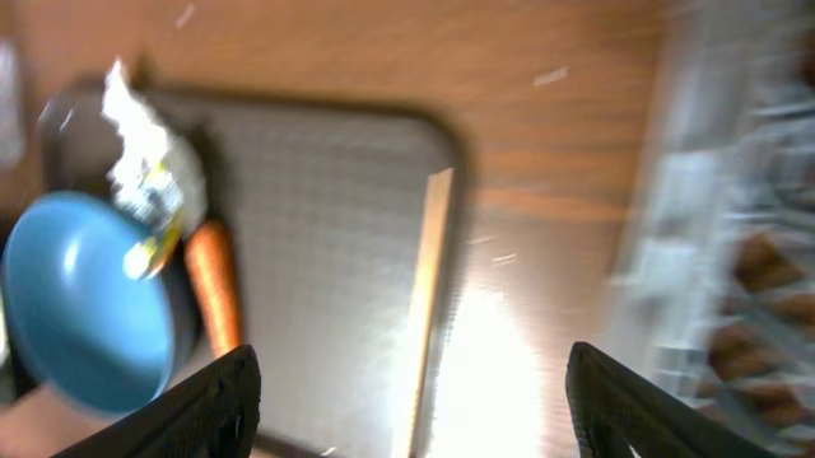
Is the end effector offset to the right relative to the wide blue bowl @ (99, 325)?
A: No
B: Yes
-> B
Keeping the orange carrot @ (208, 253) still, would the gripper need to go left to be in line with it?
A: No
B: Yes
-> B
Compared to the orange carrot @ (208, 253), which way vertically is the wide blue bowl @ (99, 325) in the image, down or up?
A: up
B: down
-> B
